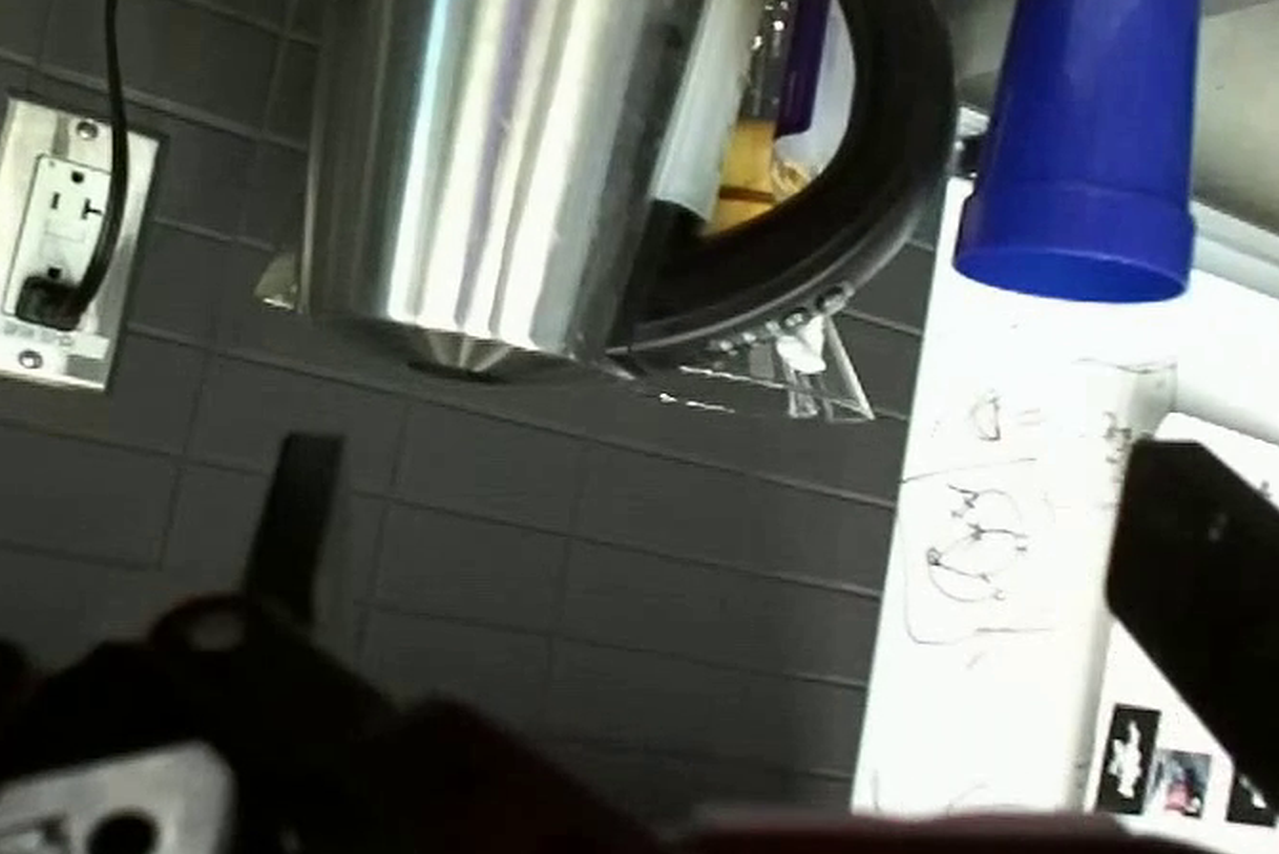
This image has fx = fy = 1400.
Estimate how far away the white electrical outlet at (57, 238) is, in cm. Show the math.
Physical span ≈ 11.2 cm
Edge pixels: (22, 378), (89, 118)
Span in pixels = √((89 − 22)² + (378 − 118)²) = 268 px
Distance = focal length × physical span ÷ span in pixels = 1400 × 11.2 ÷ 268 = 58.5 cm
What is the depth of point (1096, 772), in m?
1.003
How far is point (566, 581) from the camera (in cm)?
68.5
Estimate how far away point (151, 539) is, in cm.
59.3
